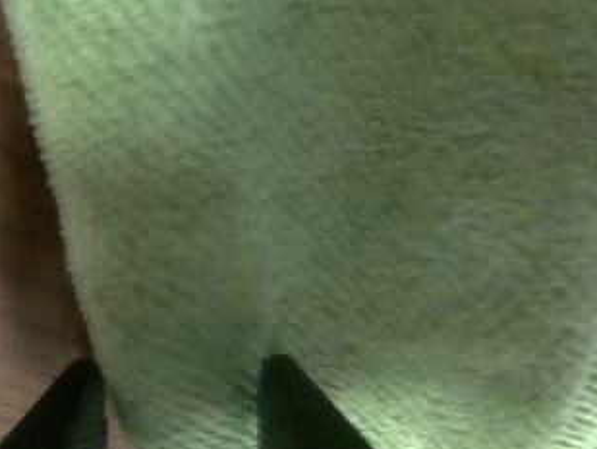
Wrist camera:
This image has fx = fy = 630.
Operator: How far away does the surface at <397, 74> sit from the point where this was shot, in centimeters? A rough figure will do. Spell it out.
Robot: Eight centimetres.
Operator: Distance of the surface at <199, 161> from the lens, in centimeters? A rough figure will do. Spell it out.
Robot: Eight centimetres.
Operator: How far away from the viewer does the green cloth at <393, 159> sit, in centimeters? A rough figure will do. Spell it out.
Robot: Nine centimetres.
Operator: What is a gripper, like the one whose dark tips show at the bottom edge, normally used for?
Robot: It is used for grasping and holding objects.
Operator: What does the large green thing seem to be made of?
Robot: Soft, fuzzy fabric
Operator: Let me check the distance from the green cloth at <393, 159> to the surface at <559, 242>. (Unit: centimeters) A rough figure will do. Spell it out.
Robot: Three centimetres.
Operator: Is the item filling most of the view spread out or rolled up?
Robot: Spread out
